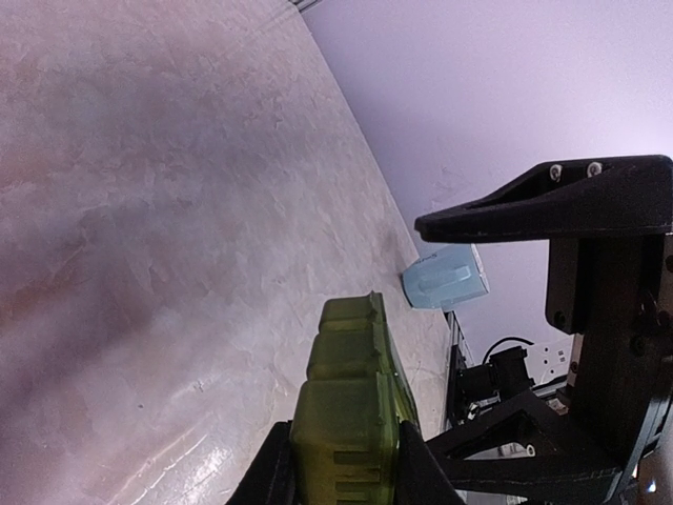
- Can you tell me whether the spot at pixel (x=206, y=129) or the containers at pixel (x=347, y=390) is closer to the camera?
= containers at pixel (x=347, y=390)
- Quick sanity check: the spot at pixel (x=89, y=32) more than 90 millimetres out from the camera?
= yes
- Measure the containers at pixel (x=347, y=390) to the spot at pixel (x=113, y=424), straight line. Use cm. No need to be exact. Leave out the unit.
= 11
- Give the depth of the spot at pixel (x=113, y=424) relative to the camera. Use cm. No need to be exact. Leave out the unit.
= 12
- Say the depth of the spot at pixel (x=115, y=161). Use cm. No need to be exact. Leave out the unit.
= 17
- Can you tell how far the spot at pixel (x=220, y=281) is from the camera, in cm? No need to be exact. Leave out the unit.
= 21
